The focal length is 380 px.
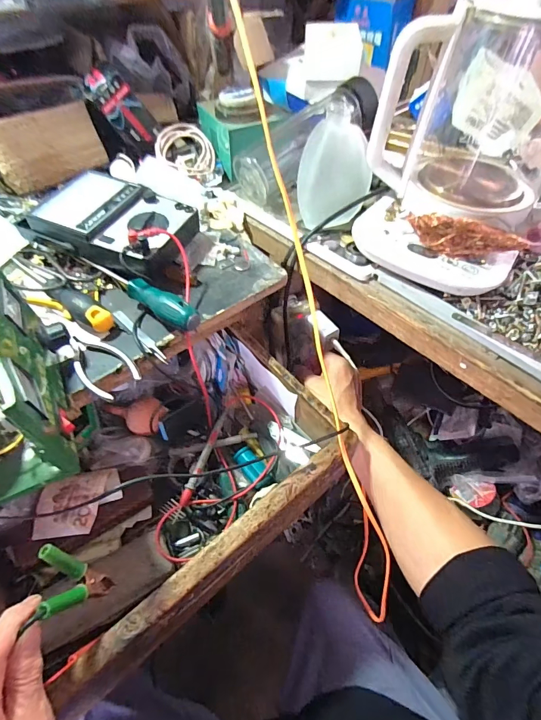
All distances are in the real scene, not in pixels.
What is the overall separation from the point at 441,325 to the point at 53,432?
1.196 ft

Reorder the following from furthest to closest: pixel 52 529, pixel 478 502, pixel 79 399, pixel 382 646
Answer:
pixel 478 502, pixel 382 646, pixel 52 529, pixel 79 399

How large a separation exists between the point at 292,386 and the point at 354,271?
15.3 cm

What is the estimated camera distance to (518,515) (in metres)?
0.591

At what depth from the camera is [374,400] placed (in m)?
0.769

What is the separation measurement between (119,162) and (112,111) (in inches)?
2.37

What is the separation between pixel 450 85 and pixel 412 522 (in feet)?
1.817

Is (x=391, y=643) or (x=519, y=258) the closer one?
(x=519, y=258)

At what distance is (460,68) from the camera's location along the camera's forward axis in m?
0.488

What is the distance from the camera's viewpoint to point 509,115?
477 millimetres

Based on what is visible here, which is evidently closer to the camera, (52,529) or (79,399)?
(79,399)

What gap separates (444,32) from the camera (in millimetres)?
336

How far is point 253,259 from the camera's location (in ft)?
1.546

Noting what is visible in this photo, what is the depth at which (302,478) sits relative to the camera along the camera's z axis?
0.385 metres

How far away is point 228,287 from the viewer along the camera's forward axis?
439 millimetres

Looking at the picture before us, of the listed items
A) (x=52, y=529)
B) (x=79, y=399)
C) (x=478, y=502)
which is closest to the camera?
(x=79, y=399)

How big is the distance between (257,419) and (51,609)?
0.964 feet

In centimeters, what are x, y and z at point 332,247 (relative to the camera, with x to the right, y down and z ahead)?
(7.6, -13.9, 46.7)

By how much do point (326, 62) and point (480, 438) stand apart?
2.159 feet

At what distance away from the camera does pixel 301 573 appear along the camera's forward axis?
37.75 inches

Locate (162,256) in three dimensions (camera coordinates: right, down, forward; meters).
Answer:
(-0.117, -0.112, 0.412)

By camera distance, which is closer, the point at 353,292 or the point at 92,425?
the point at 353,292

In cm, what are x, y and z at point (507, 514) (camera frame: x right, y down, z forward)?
(37.7, 24.6, 60.3)
